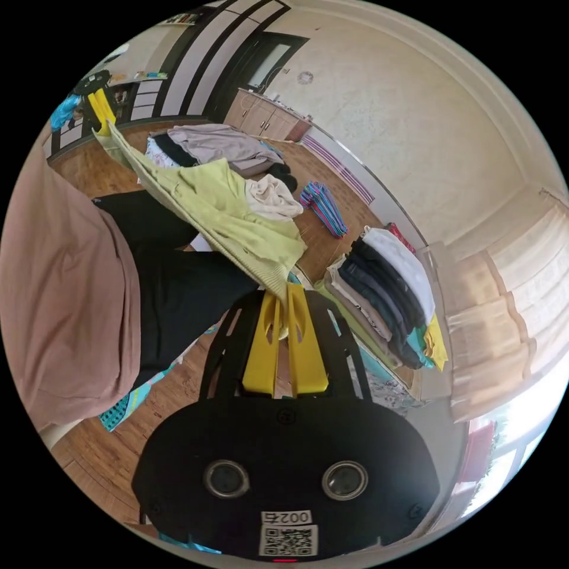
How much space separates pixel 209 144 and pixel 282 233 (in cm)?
67.4

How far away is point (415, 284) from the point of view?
1.461ft

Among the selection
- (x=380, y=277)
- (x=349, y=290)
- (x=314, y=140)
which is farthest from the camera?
(x=314, y=140)

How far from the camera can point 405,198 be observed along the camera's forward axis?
173.1 centimetres

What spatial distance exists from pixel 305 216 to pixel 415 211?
200.3cm

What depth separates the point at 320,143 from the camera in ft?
5.858

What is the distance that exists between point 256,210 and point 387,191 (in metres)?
2.157

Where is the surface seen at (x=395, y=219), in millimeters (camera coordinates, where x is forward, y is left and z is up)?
(1954, -1565, 963)

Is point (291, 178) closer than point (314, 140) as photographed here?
Yes

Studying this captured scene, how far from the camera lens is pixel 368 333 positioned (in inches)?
26.33

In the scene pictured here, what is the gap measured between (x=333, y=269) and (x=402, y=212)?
2083mm

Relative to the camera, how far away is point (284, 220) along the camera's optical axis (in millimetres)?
694

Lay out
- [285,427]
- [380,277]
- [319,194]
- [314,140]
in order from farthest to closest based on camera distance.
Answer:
[314,140] → [319,194] → [380,277] → [285,427]

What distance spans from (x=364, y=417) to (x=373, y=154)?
262.1 centimetres

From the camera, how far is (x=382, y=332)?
23.72 inches

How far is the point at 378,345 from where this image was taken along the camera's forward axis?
0.676m

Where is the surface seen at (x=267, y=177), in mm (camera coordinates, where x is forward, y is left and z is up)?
(720, 95, 541)

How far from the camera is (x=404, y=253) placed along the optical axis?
1.685 ft

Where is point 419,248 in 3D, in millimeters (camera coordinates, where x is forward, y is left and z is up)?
(1980, -2004, 578)

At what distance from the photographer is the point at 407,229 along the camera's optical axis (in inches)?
76.35

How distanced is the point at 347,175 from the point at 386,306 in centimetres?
216.7

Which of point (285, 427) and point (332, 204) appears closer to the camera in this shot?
point (285, 427)

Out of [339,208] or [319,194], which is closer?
[319,194]
